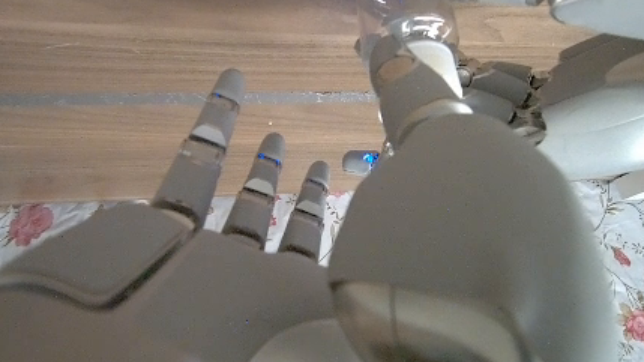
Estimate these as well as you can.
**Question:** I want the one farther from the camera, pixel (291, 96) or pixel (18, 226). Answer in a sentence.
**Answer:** Pixel (18, 226) is farther.

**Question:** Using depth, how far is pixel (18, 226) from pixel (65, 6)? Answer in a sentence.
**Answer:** The distance is about 436 mm.

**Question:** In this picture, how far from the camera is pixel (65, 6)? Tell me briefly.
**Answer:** Looks like 245 mm.

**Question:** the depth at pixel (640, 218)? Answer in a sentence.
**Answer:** I'd estimate 709 mm.

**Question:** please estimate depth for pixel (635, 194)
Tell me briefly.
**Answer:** Roughly 675 mm.

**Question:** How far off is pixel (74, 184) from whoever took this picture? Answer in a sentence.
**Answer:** It's about 480 mm away.

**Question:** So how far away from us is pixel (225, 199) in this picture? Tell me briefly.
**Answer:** 577 mm from the camera.

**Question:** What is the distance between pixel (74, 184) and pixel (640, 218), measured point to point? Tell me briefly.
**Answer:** 1066 mm

